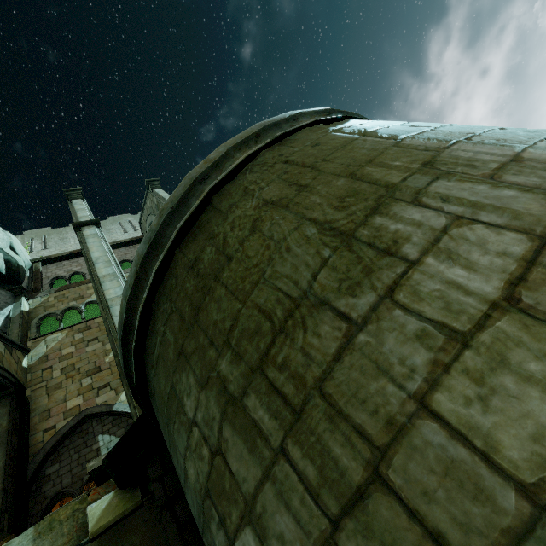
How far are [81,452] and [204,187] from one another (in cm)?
1059

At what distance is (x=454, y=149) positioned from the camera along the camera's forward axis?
1834mm

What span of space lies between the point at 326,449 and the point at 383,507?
11.3 inches

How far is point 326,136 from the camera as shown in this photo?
103 inches

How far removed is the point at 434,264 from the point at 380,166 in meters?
0.94

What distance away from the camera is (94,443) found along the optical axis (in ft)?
29.8

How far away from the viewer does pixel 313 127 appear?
114 inches

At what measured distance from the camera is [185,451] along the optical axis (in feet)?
7.00

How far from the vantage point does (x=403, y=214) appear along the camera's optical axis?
1.55 meters

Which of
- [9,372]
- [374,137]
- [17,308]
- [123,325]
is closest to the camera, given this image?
[374,137]

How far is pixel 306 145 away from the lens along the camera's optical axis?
8.45 ft

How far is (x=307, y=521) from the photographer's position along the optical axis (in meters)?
1.22

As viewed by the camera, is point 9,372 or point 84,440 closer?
point 84,440

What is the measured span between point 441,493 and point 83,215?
15.5 metres

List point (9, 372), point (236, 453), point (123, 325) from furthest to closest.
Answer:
point (9, 372), point (123, 325), point (236, 453)

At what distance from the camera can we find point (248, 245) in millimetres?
2068

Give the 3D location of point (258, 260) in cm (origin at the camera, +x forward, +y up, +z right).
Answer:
(194, 9, -11)

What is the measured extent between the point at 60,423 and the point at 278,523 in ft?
38.9

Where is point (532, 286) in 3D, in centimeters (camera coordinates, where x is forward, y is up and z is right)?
(108, -5, 103)

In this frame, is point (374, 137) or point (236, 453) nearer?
point (236, 453)

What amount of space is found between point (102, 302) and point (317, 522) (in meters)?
7.13

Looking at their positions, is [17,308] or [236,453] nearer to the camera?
[236,453]

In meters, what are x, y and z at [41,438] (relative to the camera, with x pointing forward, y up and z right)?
(9.16, -5.54, -7.77)
